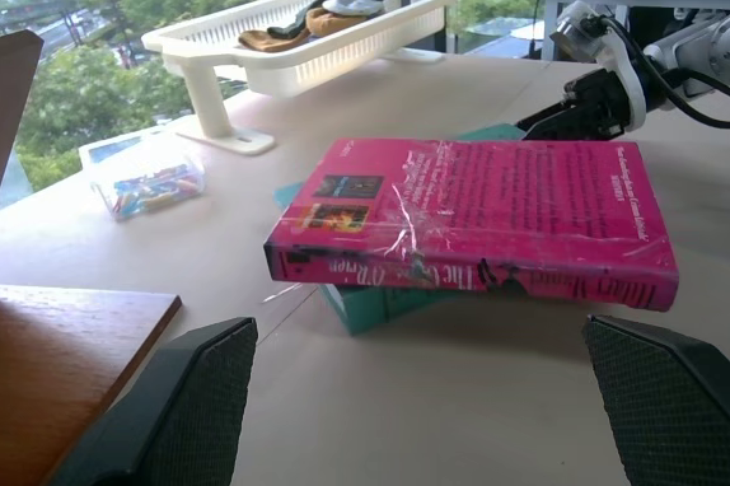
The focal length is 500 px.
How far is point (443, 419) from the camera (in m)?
0.258
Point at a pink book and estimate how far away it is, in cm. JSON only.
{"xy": [556, 219], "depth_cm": 28.3}
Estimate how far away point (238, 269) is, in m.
0.373
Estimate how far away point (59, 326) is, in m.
0.327
